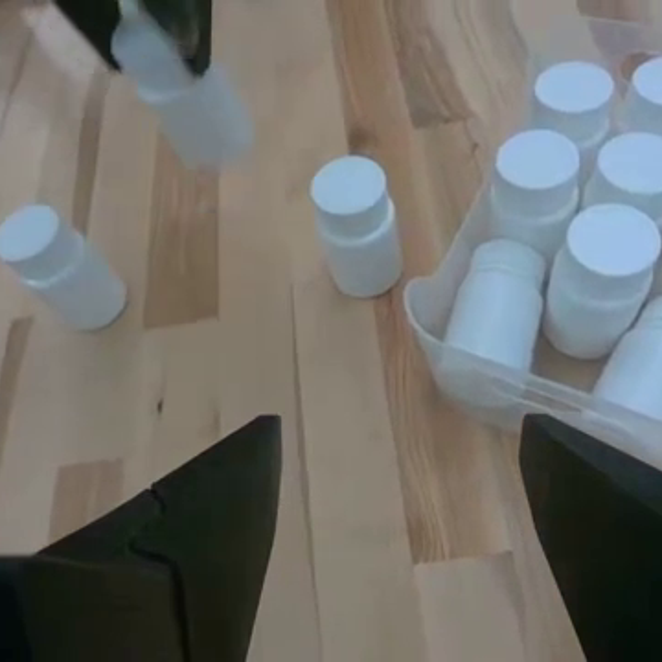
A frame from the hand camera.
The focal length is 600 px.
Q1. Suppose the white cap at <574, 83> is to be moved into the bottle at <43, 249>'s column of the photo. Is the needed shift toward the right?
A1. no

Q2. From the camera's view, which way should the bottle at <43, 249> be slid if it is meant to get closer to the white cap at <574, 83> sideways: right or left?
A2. right

